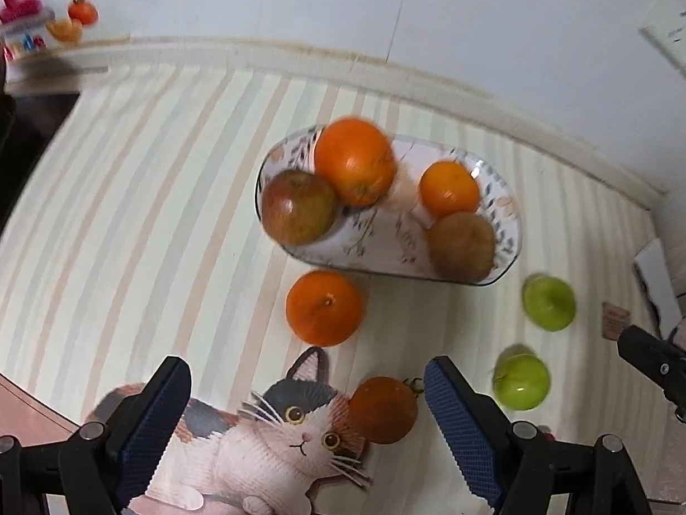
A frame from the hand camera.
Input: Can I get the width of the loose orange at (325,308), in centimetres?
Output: About 6.4 centimetres
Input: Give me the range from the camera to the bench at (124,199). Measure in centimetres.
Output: About 34.3 centimetres
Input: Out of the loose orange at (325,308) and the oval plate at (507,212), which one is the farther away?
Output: The oval plate
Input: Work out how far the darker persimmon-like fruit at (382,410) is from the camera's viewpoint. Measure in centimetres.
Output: About 23.7 centimetres
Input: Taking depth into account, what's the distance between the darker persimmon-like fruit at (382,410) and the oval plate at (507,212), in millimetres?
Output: About 249 millimetres
